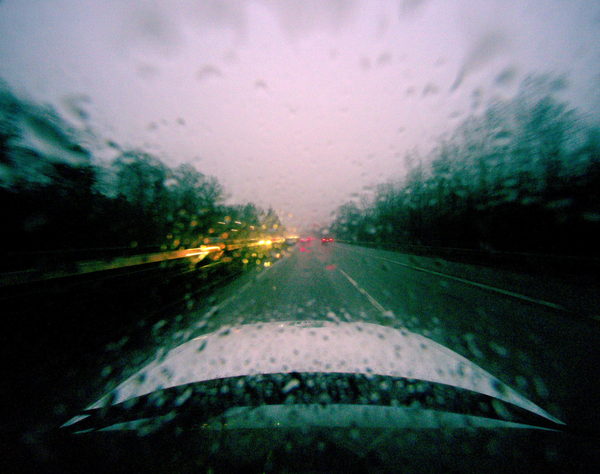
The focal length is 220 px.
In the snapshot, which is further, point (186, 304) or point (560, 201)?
point (560, 201)

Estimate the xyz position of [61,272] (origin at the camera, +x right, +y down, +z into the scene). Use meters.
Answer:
(-4.09, 0.62, 3.79)

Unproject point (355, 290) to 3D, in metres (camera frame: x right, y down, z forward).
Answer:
(1.50, 1.57, 6.58)

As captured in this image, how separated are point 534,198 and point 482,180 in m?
19.9

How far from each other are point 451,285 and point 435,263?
1169cm

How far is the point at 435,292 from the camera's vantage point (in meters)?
6.03

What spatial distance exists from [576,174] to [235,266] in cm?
3735

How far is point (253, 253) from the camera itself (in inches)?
689

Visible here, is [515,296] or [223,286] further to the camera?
[223,286]

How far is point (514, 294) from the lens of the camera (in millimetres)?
5918

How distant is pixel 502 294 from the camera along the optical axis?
231 inches

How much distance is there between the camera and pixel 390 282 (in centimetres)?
735

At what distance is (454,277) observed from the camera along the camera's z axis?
8.41m

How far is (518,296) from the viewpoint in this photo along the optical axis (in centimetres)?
560

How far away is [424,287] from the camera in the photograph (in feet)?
21.8

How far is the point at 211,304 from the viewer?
5.29 metres

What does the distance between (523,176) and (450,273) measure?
33.8 metres

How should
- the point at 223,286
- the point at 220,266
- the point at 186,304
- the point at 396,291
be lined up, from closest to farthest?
the point at 186,304 → the point at 396,291 → the point at 223,286 → the point at 220,266

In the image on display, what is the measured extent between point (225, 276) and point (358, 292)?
484cm

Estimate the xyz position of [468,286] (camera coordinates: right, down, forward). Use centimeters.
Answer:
(486, 150, 666)

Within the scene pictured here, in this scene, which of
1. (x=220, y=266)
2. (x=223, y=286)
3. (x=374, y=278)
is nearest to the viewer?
(x=223, y=286)

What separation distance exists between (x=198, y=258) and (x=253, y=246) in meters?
9.02

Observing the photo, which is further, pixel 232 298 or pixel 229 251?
pixel 229 251
